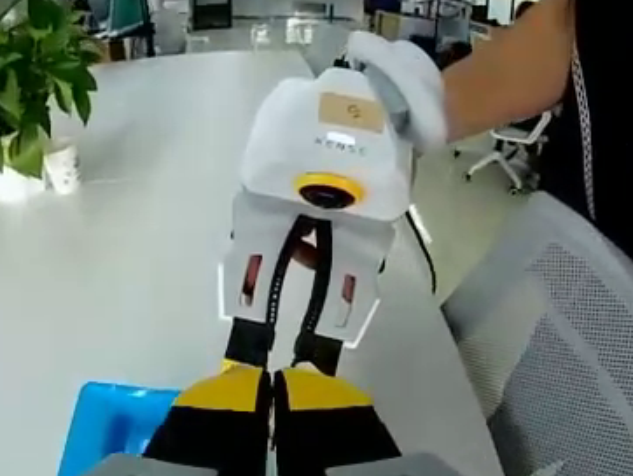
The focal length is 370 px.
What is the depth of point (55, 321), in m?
0.34
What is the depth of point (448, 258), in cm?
154.2
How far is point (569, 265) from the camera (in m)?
0.24
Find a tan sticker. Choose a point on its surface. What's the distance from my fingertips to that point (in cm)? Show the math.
Where the fingertips would meet: pixel (279, 374), depth ~ 11.6 cm
Tan sticker: pixel (350, 112), depth ~ 13.2 cm
Forward = object depth - fingertip depth = 13.2 - 11.6 = 1.6 cm
Right of the fingertips ~ 2.7 cm
Down from the fingertips ~ -9.2 cm
Straight-line distance = sqrt(forward**2 + right**2 + down**2) = sqrt(1.6**2 + 2.7**2 + (-9.2)**2) = 9.7 cm
